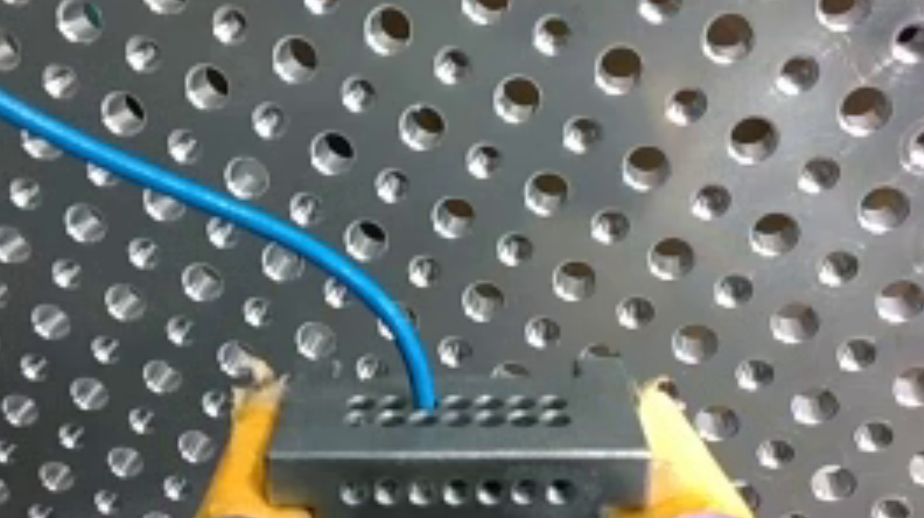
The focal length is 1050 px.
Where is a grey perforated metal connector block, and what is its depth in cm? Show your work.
Pixel: (509, 463)
Endpoints: (270, 455), (644, 446)
Span in pixels = sqrt((644 - 270)^2 + (455 - 446)^2) = 374 px
True span: about 3.8 cm
Distance from the camera = focal length * true span / span in pixels = 1050 * 3.8 / 374 = 10.7 cm
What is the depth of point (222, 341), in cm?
24.1
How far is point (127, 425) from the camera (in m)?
0.255
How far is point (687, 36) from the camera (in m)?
0.194
